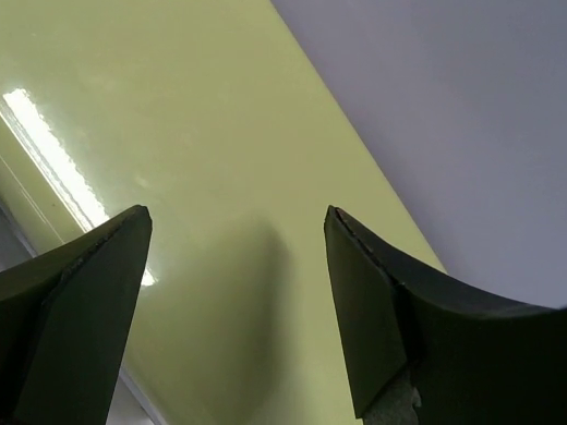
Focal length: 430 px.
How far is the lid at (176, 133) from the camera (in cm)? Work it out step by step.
True size ≈ 13.7 cm
Edges: (26, 234), (301, 51)
Size in the image = √((301 - 26)² + (234 - 51)²) = 330 px
Distance = focal length · true size / size in the image = 430 · 13.7 / 330 = 17.9 cm
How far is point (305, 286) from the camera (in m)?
0.175
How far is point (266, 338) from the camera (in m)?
0.163
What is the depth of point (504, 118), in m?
0.350
